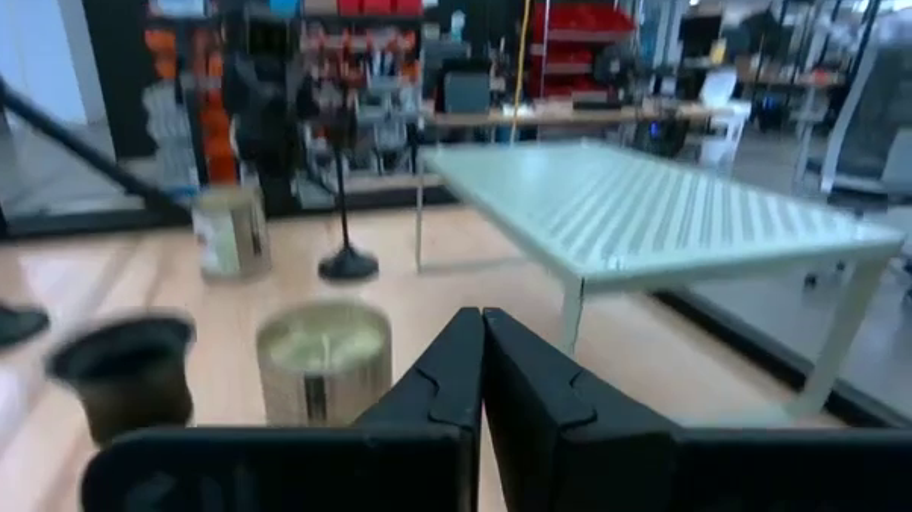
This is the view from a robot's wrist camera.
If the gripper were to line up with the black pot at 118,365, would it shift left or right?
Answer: That's left.
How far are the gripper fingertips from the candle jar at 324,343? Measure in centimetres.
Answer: I'd put it at 20.2 centimetres.
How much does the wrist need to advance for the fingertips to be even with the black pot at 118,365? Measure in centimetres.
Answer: Estimated 0.9 centimetres.
